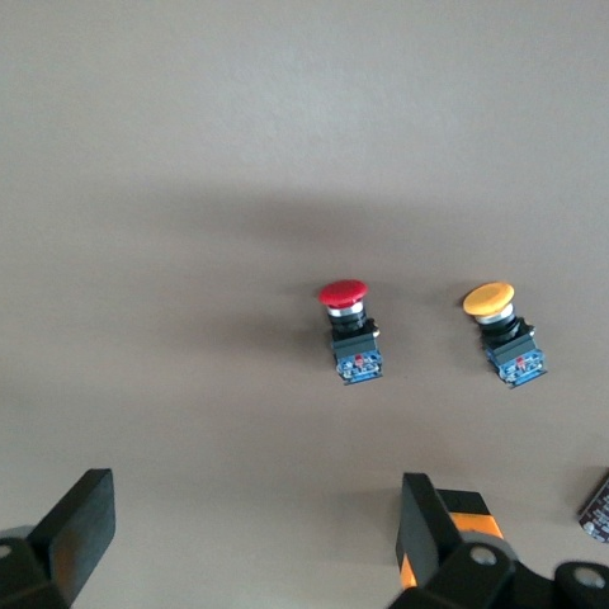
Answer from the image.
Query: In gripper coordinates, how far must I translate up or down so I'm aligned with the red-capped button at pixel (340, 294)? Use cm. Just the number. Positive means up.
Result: 4.3
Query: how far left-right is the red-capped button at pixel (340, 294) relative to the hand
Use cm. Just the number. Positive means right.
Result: 4.8
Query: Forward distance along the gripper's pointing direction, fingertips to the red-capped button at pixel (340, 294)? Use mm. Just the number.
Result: 219
